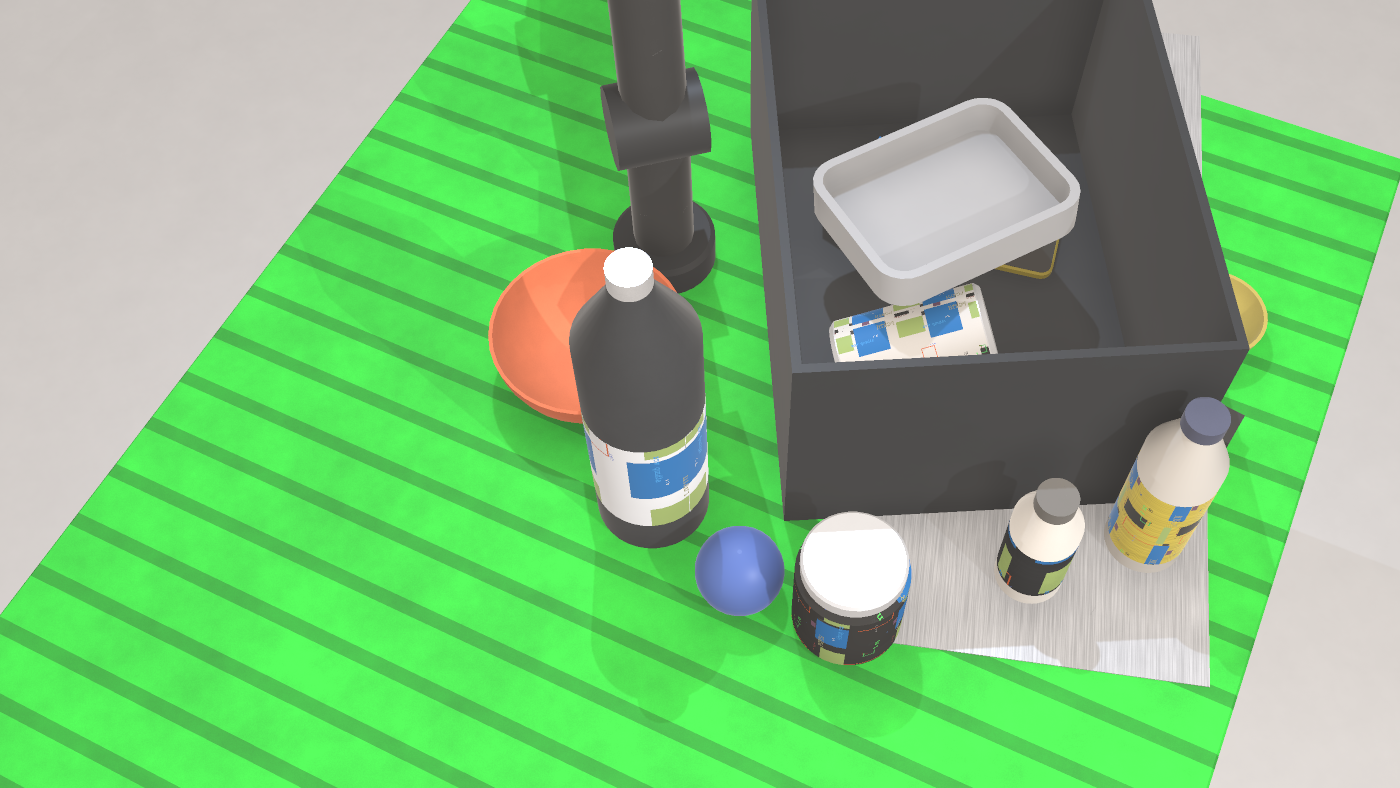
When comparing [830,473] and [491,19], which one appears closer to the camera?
[830,473]

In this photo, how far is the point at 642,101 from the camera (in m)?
1.102

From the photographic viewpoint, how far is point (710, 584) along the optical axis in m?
1.088

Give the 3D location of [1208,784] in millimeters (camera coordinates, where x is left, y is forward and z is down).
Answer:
(-359, 1057, 276)

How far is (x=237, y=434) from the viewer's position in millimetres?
1220

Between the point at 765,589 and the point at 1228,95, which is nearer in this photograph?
the point at 765,589

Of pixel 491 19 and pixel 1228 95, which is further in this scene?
pixel 1228 95

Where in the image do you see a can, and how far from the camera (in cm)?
(917,329), 115.6 cm

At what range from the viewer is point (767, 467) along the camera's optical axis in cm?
119.3

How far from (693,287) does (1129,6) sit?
41.7 cm

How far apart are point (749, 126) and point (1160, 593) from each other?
1.821 feet

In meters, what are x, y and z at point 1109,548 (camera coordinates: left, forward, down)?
(-0.313, 1.146, 0.118)

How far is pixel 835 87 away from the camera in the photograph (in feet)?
4.338

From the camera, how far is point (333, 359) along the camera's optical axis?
4.119ft

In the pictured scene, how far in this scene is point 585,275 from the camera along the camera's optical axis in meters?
1.248

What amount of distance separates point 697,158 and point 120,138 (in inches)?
50.83

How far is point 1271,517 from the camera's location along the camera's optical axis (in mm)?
1161

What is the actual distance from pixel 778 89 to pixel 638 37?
11.46 inches
